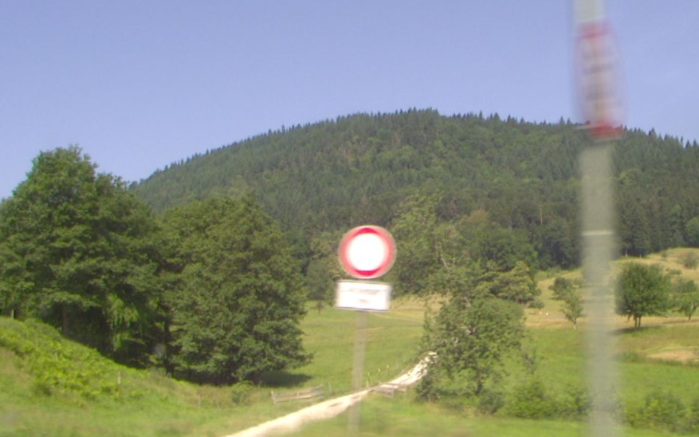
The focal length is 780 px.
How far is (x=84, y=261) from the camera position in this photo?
222 feet

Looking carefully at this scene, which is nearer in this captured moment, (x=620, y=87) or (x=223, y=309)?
(x=620, y=87)

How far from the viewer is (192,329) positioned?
7488 centimetres

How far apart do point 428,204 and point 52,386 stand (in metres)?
25.8

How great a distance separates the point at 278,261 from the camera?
72520 millimetres

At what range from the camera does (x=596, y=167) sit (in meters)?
3.86

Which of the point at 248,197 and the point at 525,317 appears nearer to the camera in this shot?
the point at 525,317

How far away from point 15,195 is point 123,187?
971 centimetres

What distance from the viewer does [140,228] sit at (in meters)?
81.4

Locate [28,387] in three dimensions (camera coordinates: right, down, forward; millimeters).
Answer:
(-12600, 6430, 31221)

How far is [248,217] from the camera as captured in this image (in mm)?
73948

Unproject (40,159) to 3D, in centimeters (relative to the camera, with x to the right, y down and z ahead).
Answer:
(-2645, -471, 7001)

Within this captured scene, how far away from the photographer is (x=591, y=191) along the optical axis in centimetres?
372

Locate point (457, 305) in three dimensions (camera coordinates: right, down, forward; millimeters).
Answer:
(6885, 5297, 49164)

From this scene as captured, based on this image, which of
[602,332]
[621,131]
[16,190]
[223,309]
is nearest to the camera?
[602,332]

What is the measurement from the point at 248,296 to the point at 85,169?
18.5m

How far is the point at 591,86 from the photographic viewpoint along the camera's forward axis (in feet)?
12.8

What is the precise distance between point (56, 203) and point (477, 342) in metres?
39.5

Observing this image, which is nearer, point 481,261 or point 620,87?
point 620,87

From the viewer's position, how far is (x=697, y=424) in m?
36.1

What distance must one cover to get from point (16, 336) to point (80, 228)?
76.3 feet

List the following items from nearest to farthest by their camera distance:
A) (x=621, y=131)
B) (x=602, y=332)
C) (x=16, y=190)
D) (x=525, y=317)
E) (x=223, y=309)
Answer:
(x=602, y=332) → (x=621, y=131) → (x=525, y=317) → (x=16, y=190) → (x=223, y=309)

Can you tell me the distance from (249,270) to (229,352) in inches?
336
